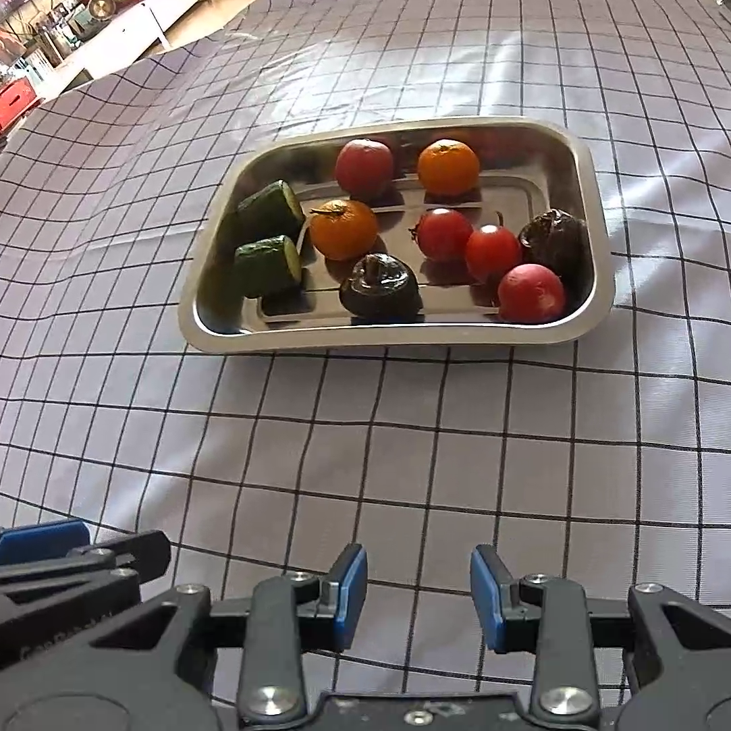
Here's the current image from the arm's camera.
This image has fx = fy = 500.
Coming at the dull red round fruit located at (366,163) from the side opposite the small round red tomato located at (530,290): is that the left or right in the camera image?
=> left
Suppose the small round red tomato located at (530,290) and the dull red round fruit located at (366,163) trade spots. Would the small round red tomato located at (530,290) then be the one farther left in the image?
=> yes
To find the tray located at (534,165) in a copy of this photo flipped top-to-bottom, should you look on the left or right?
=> right
